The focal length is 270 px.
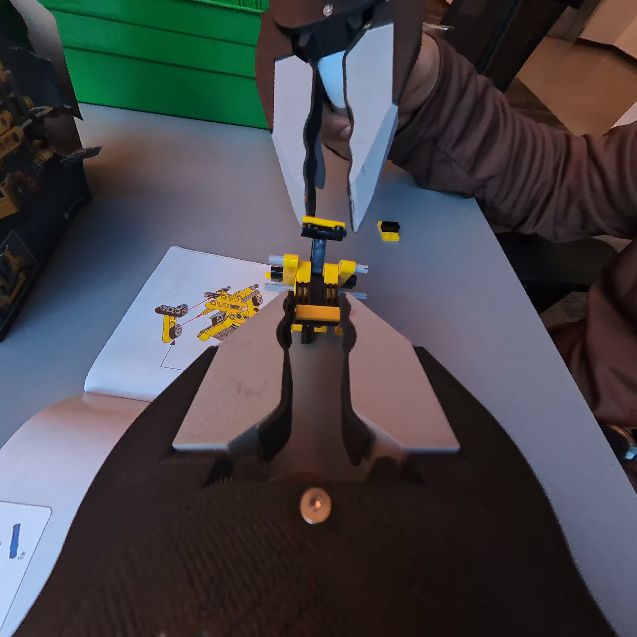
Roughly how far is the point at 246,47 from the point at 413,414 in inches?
14.24

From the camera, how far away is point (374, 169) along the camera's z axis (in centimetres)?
14.6

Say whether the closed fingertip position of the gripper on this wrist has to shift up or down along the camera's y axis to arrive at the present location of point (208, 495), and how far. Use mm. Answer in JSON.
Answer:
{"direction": "down", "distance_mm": 49}

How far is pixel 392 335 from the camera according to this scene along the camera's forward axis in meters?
0.099

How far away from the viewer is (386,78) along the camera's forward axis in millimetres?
139

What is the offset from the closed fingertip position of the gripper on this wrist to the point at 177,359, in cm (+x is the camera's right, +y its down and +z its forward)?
(-8.8, 4.1, 1.6)

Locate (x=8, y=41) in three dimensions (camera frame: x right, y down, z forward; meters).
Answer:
(-0.163, -0.145, 0.140)

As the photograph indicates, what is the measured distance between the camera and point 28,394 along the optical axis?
15.0cm

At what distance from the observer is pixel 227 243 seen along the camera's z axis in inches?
9.02

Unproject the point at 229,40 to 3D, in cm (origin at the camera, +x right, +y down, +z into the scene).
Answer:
(-8.6, -26.9, 25.8)

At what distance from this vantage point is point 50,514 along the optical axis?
0.102m

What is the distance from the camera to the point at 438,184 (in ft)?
0.989

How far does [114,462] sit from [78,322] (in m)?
0.163

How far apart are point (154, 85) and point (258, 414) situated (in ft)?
1.288

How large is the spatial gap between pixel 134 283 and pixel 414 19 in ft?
0.753

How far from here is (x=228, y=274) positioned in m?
0.211

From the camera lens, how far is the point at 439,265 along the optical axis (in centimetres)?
25.1

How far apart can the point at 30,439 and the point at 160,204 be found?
0.658 feet

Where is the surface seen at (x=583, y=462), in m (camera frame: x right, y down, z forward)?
(0.171, 0.093, 0.173)

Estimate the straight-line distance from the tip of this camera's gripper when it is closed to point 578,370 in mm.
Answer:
301

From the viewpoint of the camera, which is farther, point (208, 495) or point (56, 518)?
point (56, 518)

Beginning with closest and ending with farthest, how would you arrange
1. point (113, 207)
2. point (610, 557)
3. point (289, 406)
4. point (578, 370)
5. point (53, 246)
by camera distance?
1. point (289, 406)
2. point (610, 557)
3. point (53, 246)
4. point (113, 207)
5. point (578, 370)

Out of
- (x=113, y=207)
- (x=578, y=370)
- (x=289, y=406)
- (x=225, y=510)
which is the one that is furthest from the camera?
(x=578, y=370)

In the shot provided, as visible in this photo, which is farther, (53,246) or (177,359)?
(53,246)

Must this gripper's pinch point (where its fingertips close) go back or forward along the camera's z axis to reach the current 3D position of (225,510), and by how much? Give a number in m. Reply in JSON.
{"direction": "back", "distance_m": 0.103}

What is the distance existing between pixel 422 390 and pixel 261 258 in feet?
0.595
